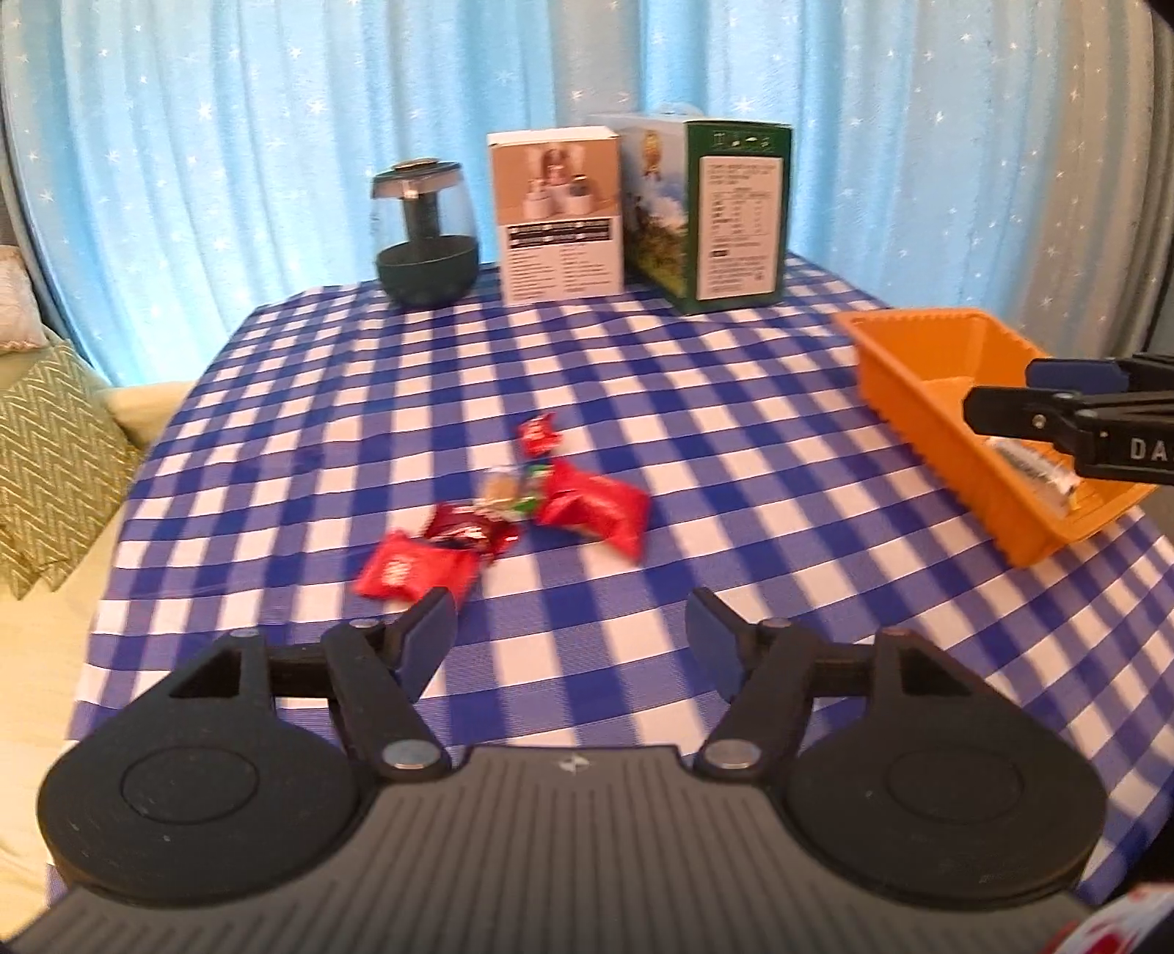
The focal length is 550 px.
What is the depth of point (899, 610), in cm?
25.4
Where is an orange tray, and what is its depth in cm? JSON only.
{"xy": [919, 359], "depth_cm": 41.9}
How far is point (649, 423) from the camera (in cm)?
39.4
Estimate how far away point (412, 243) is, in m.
0.560
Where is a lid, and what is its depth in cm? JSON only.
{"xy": [413, 177], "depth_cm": 51.4}
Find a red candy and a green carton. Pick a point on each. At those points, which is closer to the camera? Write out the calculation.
Red candy: pixel (593, 505), depth ≈ 29.3 cm
Green carton: pixel (706, 187), depth ≈ 45.8 cm
Compare the depths: 29.3 < 45.8
Closer: red candy
